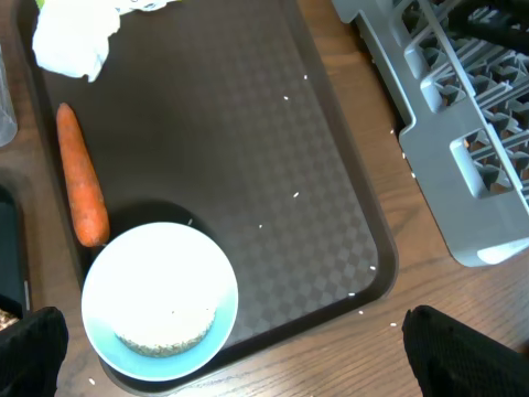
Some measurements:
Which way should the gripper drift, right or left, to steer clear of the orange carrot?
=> Right.
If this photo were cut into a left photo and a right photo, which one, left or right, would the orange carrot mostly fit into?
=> Left.
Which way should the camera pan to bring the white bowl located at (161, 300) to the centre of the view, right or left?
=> Left.
